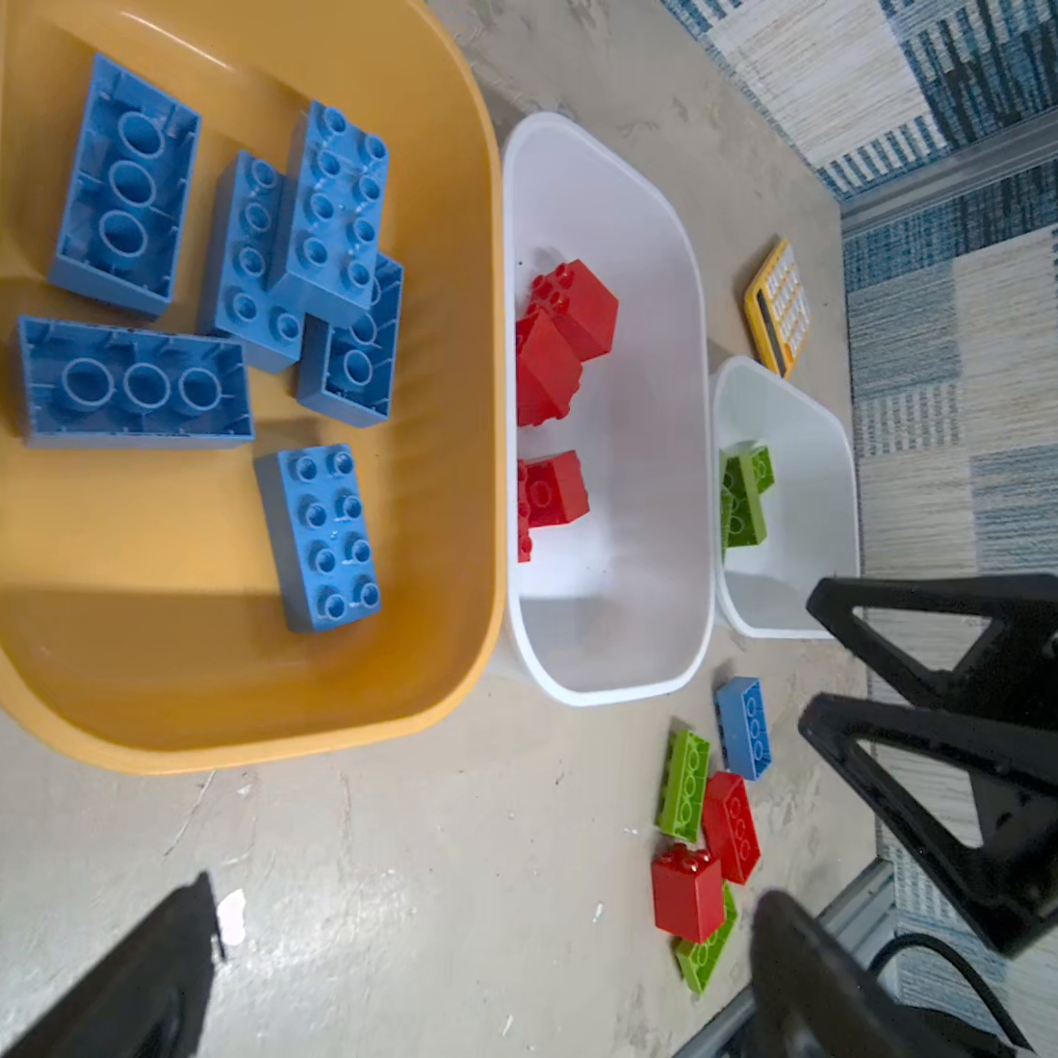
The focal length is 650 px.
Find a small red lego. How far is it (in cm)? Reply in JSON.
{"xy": [690, 888], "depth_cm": 39.6}
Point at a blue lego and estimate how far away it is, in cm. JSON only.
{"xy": [139, 138], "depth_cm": 20.8}
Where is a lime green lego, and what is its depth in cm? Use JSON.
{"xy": [684, 780], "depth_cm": 42.3}
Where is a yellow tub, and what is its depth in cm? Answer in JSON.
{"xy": [132, 643], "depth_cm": 21.3}
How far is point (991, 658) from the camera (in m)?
0.232
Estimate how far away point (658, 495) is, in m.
0.379
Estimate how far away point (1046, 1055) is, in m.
0.654
